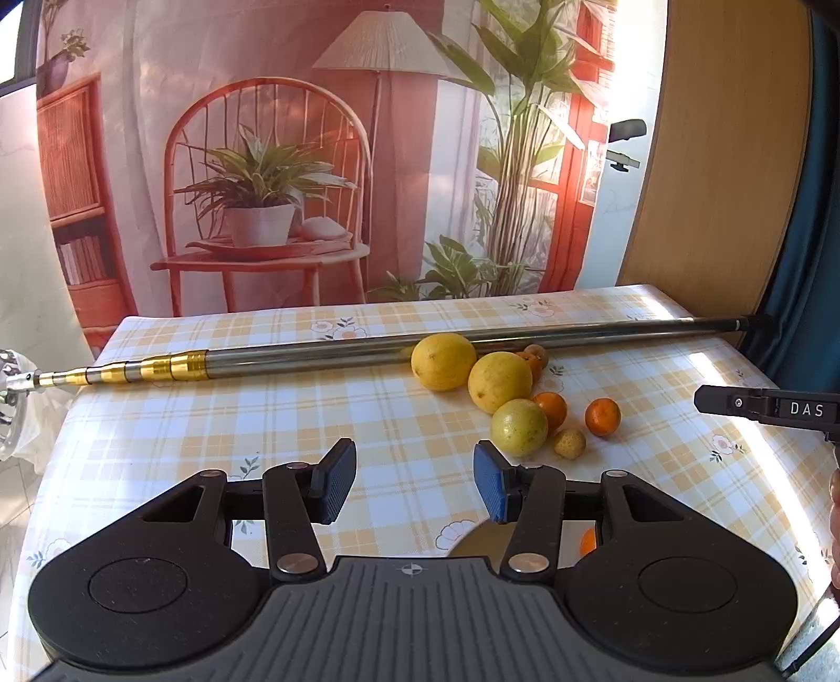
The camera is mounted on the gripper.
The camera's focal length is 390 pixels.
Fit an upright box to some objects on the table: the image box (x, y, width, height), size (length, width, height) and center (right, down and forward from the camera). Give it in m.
1. yellow round fruit: [491, 399, 57, 58], [0.043, 0.033, 0.044], [0.080, 0.077, 0.305] m
2. yellow round fruit: [554, 429, 32, 31], [0.027, 0.015, 0.023], [0.128, 0.090, 0.310] m

